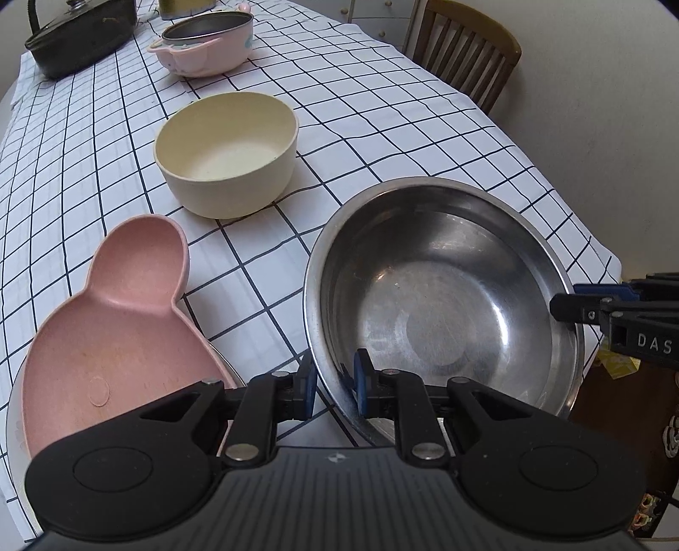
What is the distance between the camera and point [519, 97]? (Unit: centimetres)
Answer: 76.1
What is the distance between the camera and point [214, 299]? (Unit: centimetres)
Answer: 20.7
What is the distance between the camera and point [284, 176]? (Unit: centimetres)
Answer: 22.2
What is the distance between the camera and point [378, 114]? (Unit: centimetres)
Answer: 31.8
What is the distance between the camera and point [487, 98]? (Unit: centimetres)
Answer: 76.4
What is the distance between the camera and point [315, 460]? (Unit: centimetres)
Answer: 5.8
